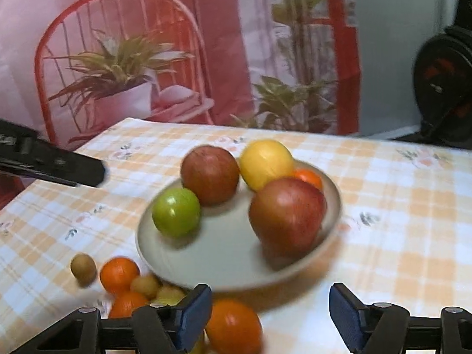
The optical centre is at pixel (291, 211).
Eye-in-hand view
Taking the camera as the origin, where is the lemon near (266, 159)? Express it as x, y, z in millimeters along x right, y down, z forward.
(-4, -53, 320)

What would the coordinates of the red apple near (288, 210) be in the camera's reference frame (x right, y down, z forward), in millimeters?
(13, -2, 238)

